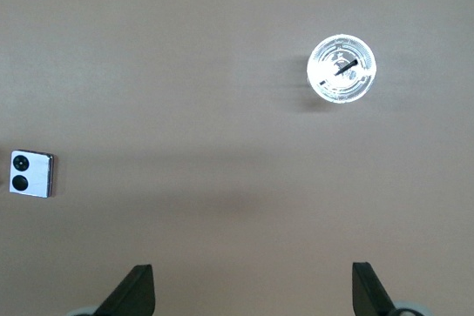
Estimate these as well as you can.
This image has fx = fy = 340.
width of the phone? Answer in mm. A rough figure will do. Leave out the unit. 85
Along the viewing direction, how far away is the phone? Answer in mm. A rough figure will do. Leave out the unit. 651
